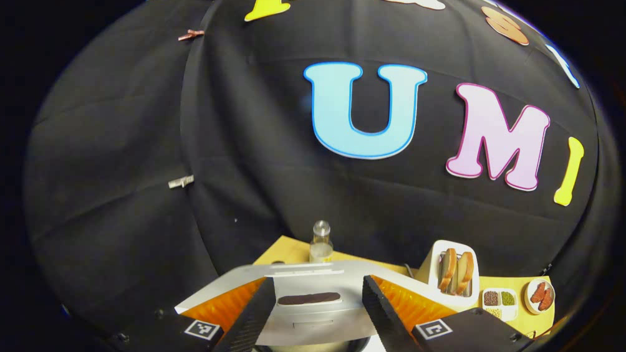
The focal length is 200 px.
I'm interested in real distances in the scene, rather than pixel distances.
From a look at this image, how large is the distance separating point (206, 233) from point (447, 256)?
0.85 metres

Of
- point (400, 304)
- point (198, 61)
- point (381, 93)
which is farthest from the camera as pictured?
point (198, 61)

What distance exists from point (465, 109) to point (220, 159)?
0.79m

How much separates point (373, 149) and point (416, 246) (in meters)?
0.36

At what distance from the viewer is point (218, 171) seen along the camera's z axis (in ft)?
2.21

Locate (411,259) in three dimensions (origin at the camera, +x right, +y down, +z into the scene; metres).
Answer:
(0.322, 0.301, 0.538)

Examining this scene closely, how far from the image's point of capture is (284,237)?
65.5cm

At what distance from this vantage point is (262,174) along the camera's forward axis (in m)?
0.62

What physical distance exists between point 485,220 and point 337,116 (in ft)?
1.87

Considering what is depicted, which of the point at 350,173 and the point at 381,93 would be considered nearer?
the point at 381,93

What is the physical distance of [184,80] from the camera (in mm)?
546

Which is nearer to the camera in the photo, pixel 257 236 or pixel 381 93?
pixel 381 93

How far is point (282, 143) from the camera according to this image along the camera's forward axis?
573 mm

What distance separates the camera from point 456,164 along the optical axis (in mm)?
434

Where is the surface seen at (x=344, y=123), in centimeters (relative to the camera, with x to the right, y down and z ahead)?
(8.3, -16.0, 51.1)

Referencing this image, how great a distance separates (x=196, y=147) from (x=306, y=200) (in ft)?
1.53

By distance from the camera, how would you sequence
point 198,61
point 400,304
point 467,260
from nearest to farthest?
1. point 400,304
2. point 467,260
3. point 198,61

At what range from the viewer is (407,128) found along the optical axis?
1.502 feet

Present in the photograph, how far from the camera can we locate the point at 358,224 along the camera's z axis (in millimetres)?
576

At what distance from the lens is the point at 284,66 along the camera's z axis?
0.50 m

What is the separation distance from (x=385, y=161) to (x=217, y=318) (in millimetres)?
513

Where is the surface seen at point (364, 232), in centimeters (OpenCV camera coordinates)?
(15.9, 19.6, 57.6)

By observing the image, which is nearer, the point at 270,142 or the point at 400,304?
the point at 400,304
